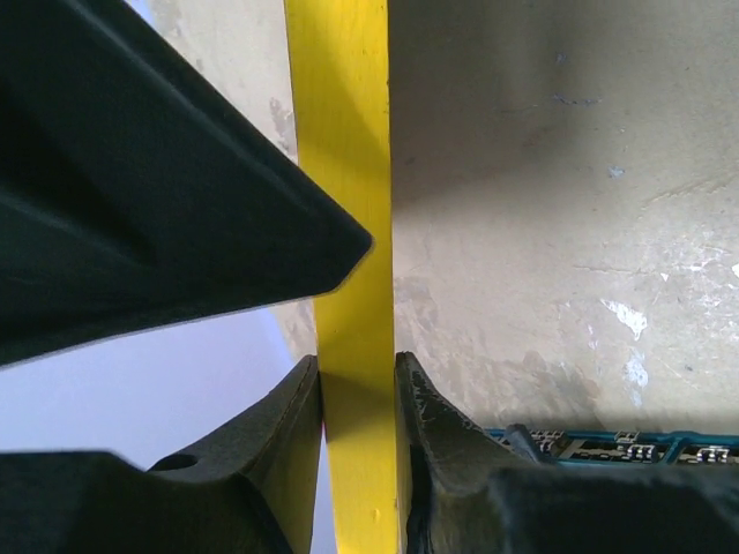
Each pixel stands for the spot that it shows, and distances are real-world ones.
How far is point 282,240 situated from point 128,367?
0.576 m

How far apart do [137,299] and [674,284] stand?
0.277 metres

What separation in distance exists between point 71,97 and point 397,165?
0.347m

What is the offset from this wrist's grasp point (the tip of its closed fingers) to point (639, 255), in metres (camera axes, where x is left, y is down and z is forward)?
(-0.154, -0.039, 0.125)

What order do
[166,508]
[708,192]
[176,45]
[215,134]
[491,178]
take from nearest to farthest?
[166,508]
[215,134]
[708,192]
[491,178]
[176,45]

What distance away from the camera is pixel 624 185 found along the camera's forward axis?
267mm

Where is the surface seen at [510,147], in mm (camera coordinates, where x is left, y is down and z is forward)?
(-90, -83, 313)

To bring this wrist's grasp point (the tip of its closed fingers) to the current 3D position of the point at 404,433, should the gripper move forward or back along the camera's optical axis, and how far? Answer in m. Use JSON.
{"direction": "back", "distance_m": 0.050}

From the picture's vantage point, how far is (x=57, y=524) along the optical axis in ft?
0.102

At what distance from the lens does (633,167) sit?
26.1cm

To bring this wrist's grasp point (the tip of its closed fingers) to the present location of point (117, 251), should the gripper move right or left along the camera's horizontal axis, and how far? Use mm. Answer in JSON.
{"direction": "left", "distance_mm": 31}

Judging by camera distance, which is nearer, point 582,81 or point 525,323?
point 582,81

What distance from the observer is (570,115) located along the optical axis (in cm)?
27.7

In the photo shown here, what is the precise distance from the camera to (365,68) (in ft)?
0.337

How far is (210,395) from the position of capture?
2.032ft

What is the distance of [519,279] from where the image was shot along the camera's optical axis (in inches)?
13.40

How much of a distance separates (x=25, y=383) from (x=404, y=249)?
425 mm

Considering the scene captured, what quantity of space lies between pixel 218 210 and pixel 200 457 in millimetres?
37

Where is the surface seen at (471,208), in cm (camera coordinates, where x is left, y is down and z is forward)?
(-7.3, -4.9, 35.1)

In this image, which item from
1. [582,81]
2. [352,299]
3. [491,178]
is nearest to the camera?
[352,299]

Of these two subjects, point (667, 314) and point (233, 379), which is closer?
point (667, 314)

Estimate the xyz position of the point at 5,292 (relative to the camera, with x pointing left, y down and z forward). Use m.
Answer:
(0.045, 0.002, 0.062)

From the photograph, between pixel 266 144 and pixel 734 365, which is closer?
pixel 266 144

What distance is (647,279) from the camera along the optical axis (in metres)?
0.273

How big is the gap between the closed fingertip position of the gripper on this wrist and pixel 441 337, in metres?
0.278

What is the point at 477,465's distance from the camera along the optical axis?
0.232 ft
